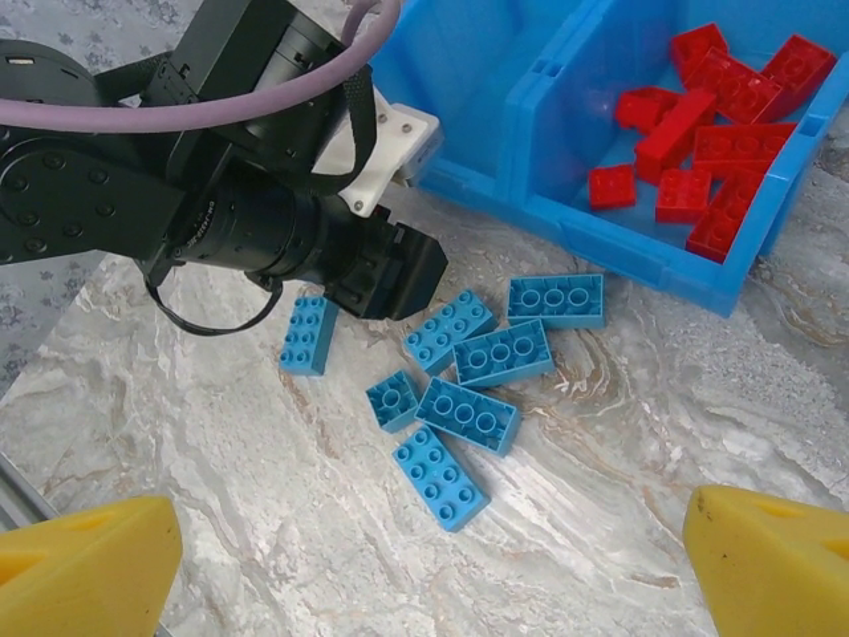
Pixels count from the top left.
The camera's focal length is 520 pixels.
**Please say distance from gripper finger tip until the bright blue bin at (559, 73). No need to be exact.**
297 mm.

